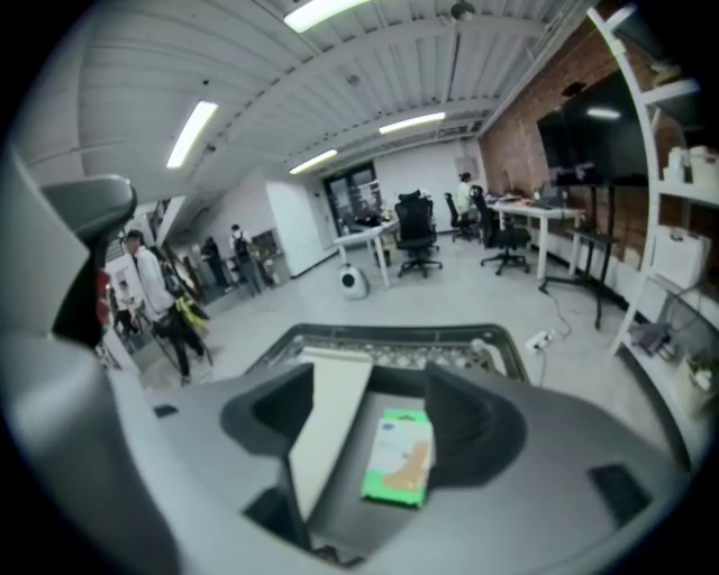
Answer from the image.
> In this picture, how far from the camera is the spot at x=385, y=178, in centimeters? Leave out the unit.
440.2
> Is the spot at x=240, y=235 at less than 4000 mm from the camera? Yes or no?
yes
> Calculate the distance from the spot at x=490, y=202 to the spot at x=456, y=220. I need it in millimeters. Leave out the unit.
1011
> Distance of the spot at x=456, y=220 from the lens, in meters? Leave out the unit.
3.569
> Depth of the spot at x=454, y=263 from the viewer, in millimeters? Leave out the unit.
2420
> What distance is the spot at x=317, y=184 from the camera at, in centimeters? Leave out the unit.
500.9
